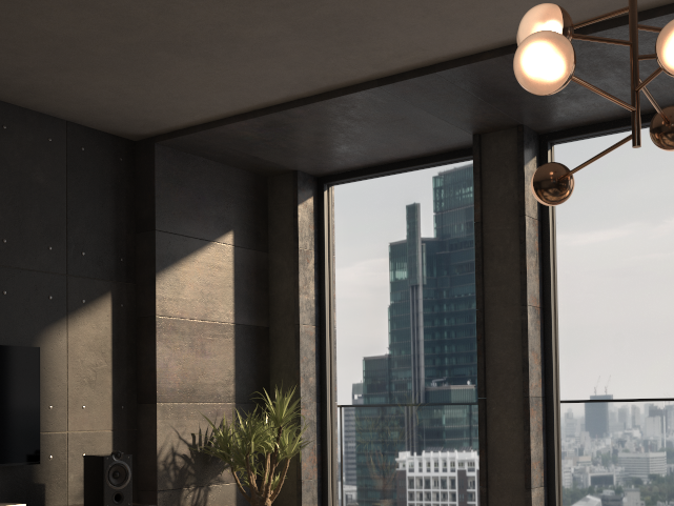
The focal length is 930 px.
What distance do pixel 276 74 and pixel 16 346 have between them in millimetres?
2244

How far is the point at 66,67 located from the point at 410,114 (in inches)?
81.8

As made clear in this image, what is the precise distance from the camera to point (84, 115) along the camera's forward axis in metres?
6.21

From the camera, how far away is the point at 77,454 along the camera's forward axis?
19.7 feet

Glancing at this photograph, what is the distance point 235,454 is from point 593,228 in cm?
294

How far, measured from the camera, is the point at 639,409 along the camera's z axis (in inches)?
229

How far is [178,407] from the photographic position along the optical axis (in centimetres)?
650

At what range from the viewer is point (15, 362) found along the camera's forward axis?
564cm

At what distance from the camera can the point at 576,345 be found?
6.14m

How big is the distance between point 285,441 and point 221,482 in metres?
0.63

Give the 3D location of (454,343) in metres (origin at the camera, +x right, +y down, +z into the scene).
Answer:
(0.85, 0.65, 6.69)

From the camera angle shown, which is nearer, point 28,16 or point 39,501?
point 28,16

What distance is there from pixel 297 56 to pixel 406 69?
644mm

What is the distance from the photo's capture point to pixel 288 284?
24.1ft

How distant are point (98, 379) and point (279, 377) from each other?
5.11 feet

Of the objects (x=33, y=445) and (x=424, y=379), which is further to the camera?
(x=424, y=379)

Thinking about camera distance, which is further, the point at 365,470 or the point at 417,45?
the point at 365,470

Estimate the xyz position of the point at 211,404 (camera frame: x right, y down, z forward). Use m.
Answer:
(-0.92, 1.11, 6.77)

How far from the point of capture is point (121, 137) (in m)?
6.67

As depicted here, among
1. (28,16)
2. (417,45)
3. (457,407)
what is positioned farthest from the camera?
(457,407)

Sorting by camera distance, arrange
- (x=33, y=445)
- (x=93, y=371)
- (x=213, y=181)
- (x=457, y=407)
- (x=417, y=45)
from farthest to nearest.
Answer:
(x=213, y=181) → (x=457, y=407) → (x=93, y=371) → (x=33, y=445) → (x=417, y=45)

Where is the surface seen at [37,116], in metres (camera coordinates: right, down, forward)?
(-1.89, -0.85, 6.13)

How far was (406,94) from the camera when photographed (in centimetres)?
569
